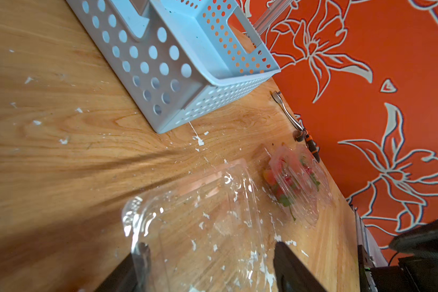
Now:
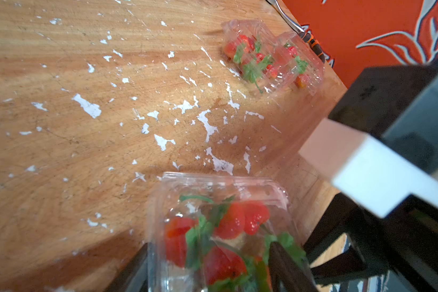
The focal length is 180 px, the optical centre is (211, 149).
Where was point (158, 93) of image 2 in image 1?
[236, 250]
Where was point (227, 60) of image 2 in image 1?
[267, 187]
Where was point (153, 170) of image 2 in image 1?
out of view
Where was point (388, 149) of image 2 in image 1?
out of view
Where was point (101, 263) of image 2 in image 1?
out of view
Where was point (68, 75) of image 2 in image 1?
[183, 262]
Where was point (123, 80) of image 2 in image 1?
[215, 248]
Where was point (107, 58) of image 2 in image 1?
[202, 225]
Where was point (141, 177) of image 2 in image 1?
out of view
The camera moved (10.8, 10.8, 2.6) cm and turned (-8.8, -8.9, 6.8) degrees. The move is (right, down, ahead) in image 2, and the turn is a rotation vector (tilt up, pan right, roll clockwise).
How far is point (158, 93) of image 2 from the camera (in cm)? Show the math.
Match in image 1: (236, 250)
Lens distortion: small, but non-square pixels can throw off triangulation
Depth: about 15.8 cm
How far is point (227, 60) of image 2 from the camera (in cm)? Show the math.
Match in image 1: (267, 187)
Lens distortion: small, but non-square pixels can throw off triangulation
Depth: about 23.8 cm
